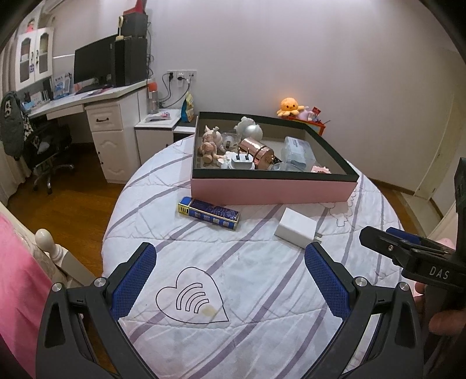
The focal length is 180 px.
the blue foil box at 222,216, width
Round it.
0.02 m.

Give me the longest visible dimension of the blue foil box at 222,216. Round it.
0.08 m.

